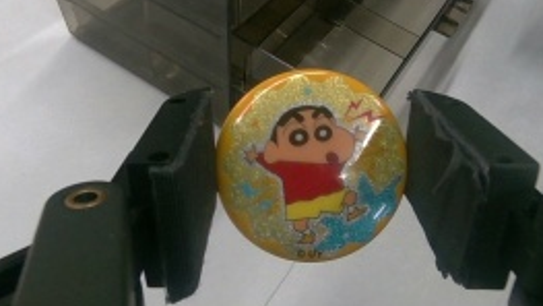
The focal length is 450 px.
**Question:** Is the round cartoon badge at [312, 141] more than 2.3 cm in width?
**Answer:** Yes.

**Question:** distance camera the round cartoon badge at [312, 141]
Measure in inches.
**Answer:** 3.6 in.

